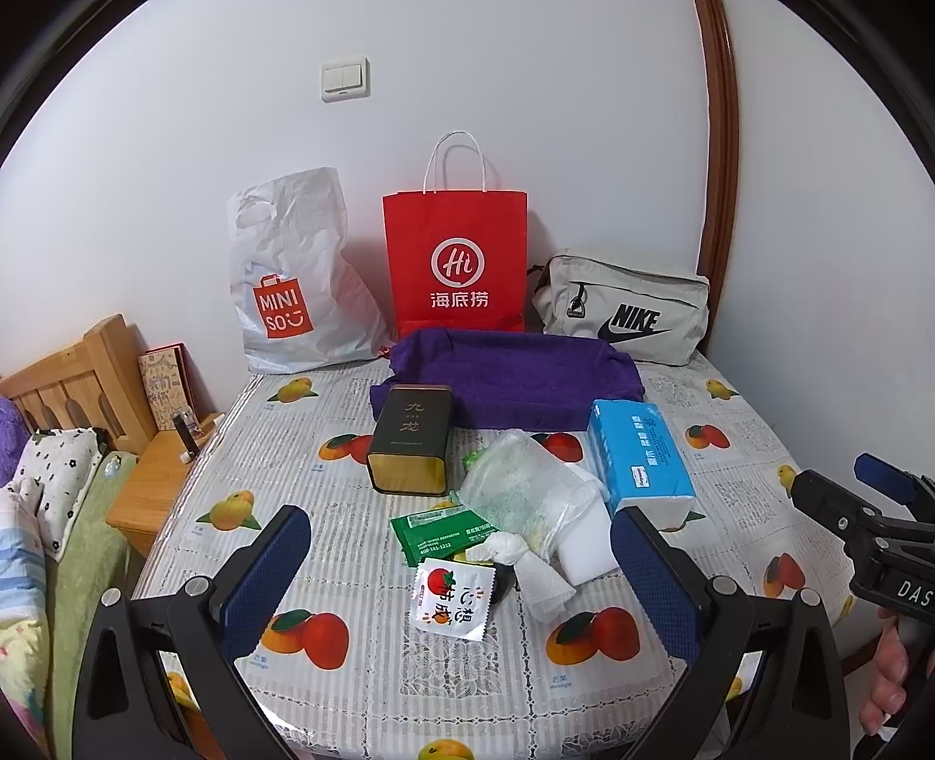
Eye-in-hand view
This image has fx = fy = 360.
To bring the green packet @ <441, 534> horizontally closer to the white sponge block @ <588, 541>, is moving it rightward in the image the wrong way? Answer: no
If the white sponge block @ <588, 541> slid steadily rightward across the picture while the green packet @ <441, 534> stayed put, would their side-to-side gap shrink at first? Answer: no
